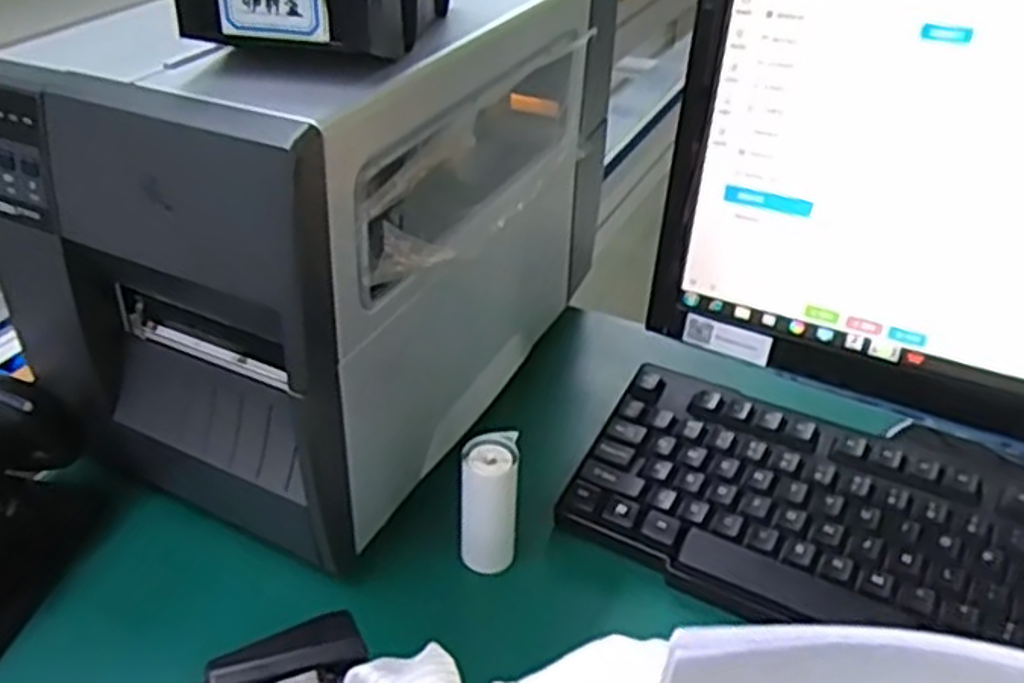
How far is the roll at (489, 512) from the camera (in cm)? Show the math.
Opposite edges: (490, 432), (487, 575)
Physical size ≈ 8.6 cm
Size in the image = √((490 − 487)² + (575 − 432)²) = 143 px
Focal length ≈ 890 px
Distance from the camera = focal length × physical size / size in the image = 890 × 8.6 / 143 = 53.5 cm
